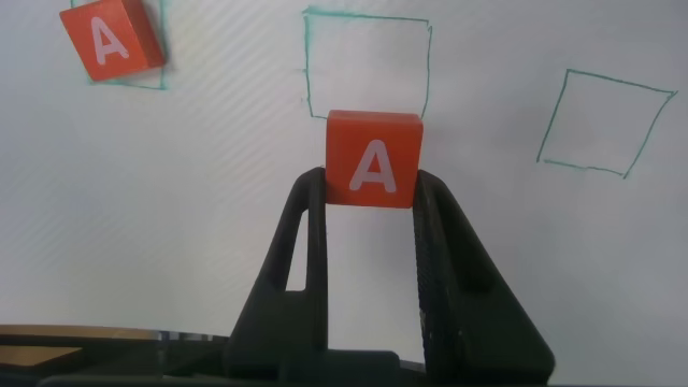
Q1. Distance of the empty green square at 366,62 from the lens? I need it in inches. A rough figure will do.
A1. About 6 in.

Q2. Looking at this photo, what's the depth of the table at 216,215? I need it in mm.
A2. About 203 mm.

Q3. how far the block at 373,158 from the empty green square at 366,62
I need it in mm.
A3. About 71 mm.

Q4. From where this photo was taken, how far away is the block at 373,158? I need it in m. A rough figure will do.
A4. About 0.11 m.

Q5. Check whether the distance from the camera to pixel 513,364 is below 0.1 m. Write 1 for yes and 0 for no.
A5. 1

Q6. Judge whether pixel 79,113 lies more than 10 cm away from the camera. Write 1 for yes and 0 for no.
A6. 1

